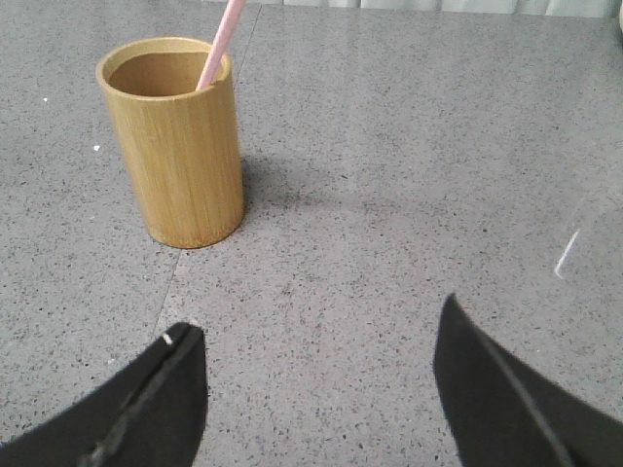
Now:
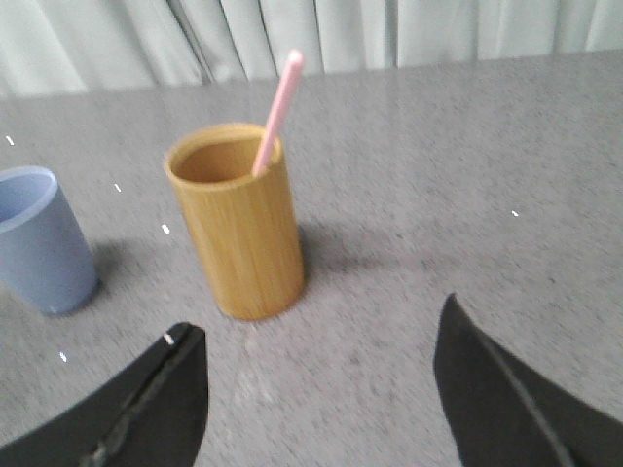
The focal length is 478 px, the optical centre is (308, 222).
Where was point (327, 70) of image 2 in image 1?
[287, 1]
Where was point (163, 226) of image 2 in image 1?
[92, 143]
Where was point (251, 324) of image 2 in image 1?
[183, 251]
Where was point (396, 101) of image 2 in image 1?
[355, 42]
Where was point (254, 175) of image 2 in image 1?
[197, 91]
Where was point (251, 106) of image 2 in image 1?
[202, 29]
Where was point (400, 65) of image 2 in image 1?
[363, 5]
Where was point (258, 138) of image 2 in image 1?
[204, 53]
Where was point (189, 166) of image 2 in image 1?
[124, 75]
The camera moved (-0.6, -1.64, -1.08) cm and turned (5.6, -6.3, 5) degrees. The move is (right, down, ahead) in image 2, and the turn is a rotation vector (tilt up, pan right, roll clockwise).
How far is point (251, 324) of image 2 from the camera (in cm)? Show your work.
In image 1: (183, 251)
Lens distortion: small
With the camera's turn undone = (183, 251) rotated by (-5.6, 6.3, -5) degrees = (242, 306)
Disparity in y = 306 - 324 = -18 px
Pixels from centre = 306 - 222 = 84 px
Depth = (focal length * move down - pixels from centre * move ahead) / disparity = (478 * (-1.64) - 84 * (-1.08)) / (-18) = (-783.92 - (-90.72)) / (-18) = -693.2 / (-18) = 38.5 cm
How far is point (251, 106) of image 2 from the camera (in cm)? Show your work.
In image 1: (202, 29)
Lens distortion: small
With the camera's turn undone = (202, 29) rotated by (-5.6, 6.3, -5) degrees = (245, 92)
Disparity in y = 92 - 106 = -14 px
Pixels from centre = 92 - 222 = -130 px
Depth = (focal length * move down - pixels from centre * move ahead) / disparity = (478 * (-1.64) - (-130) * (-1.08)) / (-14) = (-783.92 - 140.4) / (-14) = -924.32 / (-14) = 66.0 cm
